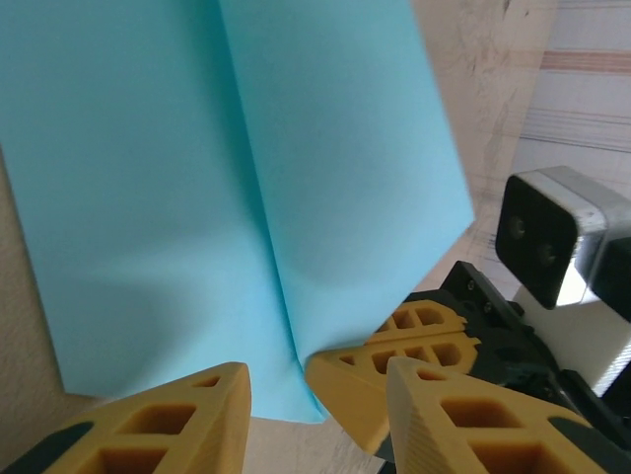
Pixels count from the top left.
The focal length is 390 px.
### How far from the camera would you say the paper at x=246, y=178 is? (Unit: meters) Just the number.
0.11

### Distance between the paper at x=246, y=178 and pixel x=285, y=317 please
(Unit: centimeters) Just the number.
6

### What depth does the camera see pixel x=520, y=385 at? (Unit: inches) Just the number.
6

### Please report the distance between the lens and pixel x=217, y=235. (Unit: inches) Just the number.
4

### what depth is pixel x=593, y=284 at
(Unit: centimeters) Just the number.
13

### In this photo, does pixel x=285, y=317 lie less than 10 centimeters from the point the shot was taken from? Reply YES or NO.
NO

